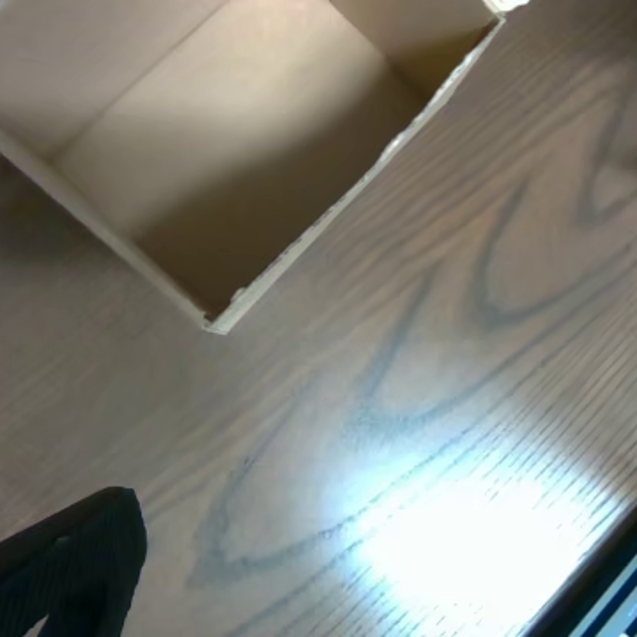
Going by the hand-eye camera, the hand must shift toward the box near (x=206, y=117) up.
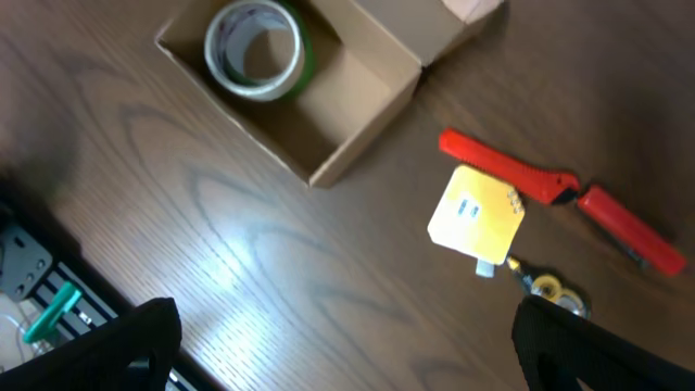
Going by the hand-eye camera, the hand must shift toward the tape roll near (x=235, y=32) up.
